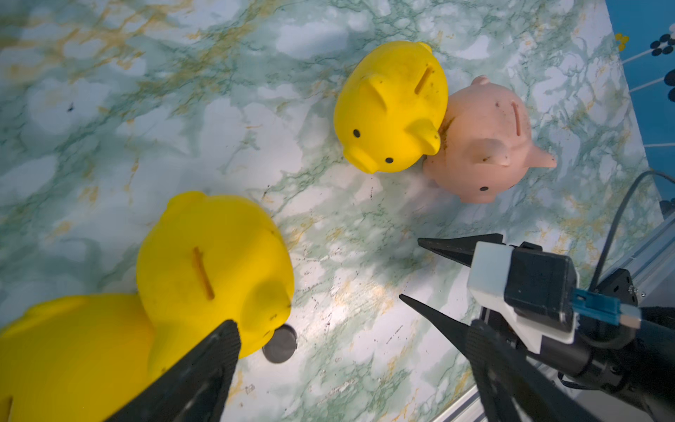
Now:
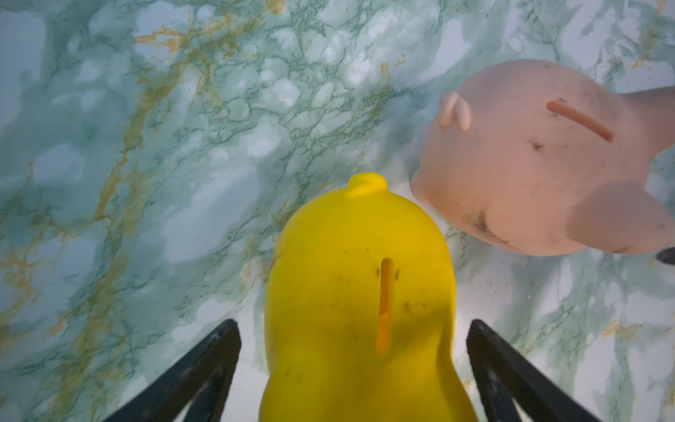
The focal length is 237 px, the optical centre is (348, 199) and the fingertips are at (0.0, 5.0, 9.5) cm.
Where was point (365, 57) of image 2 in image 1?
[433, 20]
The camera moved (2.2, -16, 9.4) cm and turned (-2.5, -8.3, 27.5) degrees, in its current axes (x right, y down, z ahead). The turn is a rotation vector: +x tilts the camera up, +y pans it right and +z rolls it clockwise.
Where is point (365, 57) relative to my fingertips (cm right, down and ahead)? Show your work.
Match in image 1: (433, 20)
Lens distortion: small, but non-square pixels can throw off triangulation
Depth by eye: about 19.8 cm
Right of the camera: about 1.4 cm
Down from the camera: about -11.1 cm
Offset = (right, down, depth) - fingertips = (1.4, -11.1, 19.8) - (0.0, 5.0, 9.5) = (1.4, -16.1, 10.3) cm
Between the fingers? no
